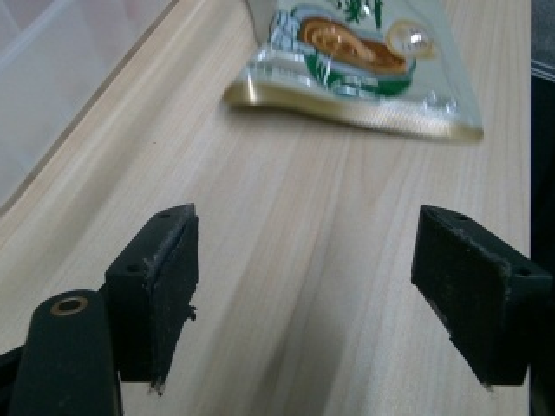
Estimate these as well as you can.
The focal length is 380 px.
- distance from camera to the spot at pixel column 87, row 219: 13.9 cm
- the spot at pixel column 486, row 330 z-depth: 7.2 cm
- the spot at pixel column 340, row 117 depth (from camera): 17.2 cm
- the spot at pixel column 436, row 344 z-depth: 13.1 cm
- the spot at pixel column 231, row 307 distance to camera: 13.0 cm
